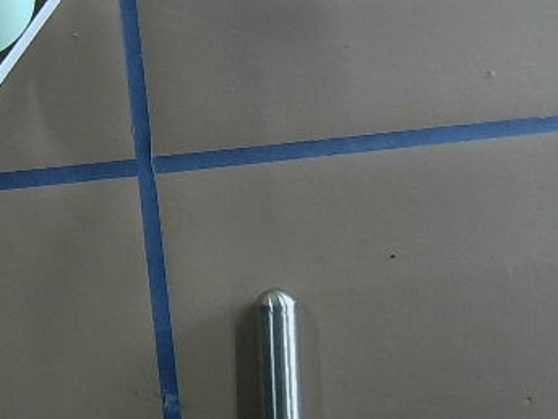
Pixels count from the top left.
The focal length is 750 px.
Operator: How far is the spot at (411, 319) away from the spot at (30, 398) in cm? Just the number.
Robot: 22.0
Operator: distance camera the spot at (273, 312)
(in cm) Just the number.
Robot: 41.4
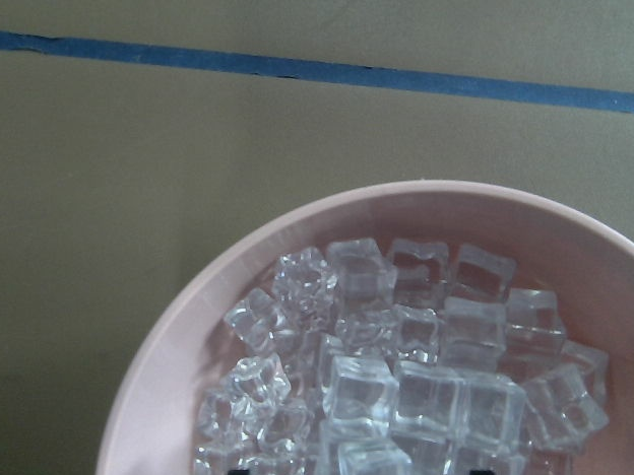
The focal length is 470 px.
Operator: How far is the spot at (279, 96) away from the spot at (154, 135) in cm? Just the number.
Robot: 6.7
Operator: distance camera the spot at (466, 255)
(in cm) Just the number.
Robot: 19.1
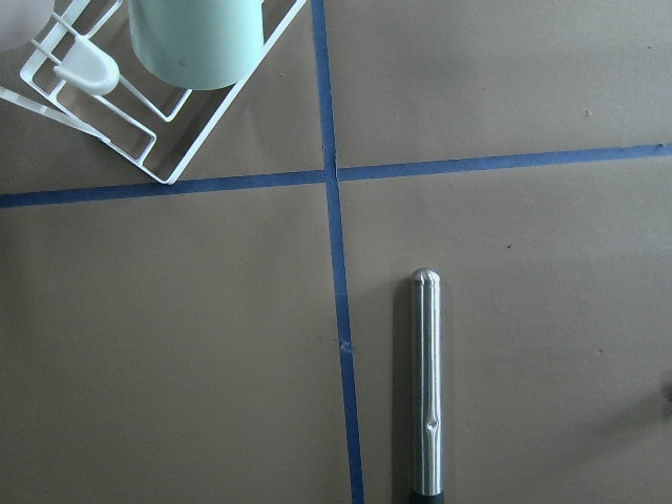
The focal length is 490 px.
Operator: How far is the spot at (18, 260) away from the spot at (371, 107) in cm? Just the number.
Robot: 29.0
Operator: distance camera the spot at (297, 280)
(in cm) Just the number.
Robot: 37.8
